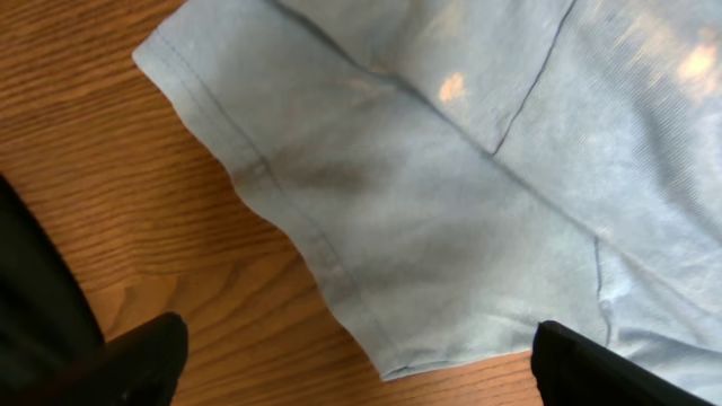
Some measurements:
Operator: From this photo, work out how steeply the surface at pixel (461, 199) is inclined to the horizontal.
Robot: Approximately 0°.
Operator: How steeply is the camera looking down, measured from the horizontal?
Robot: Approximately 71°.
